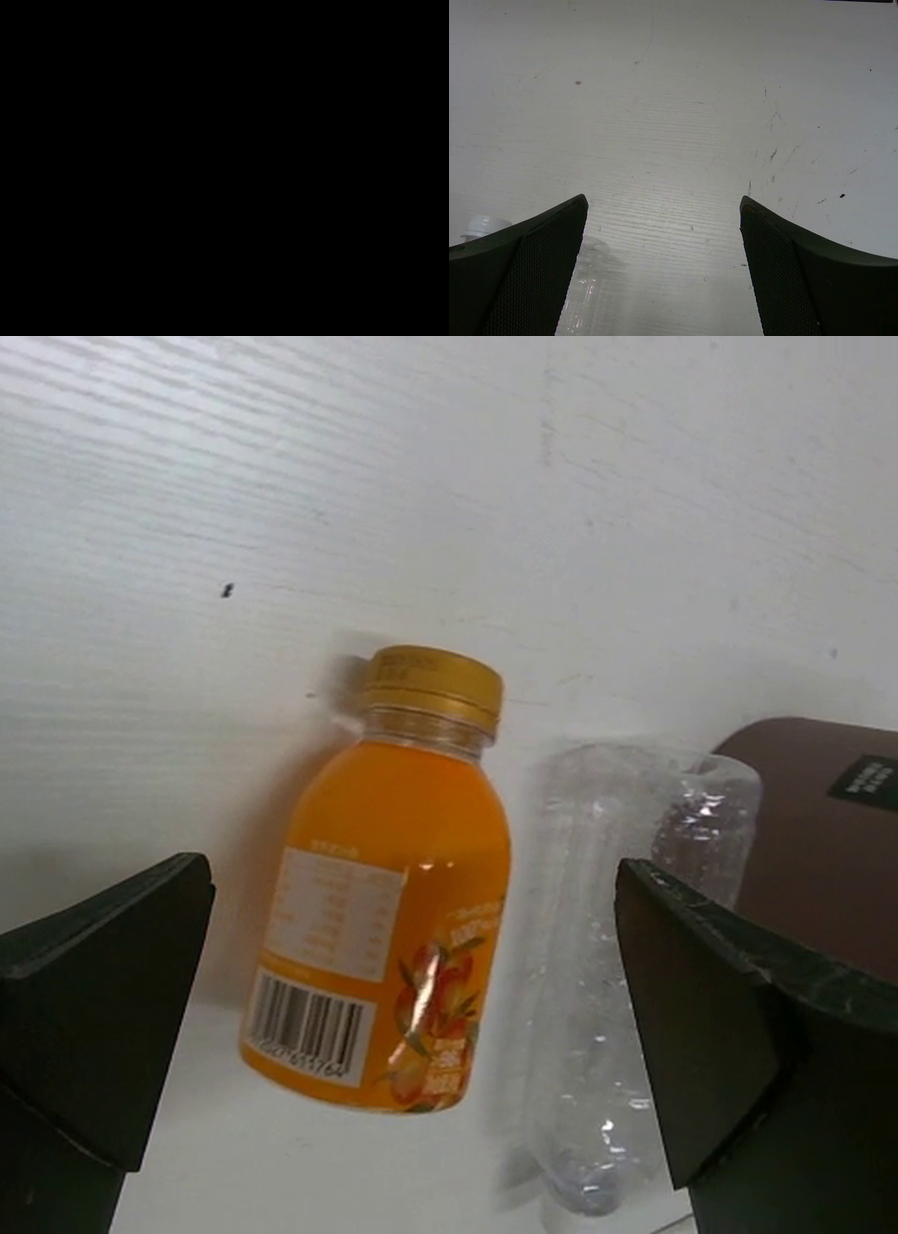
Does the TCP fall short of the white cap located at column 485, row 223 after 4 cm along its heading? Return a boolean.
False

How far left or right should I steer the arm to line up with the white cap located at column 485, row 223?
Left 13.7 cm.

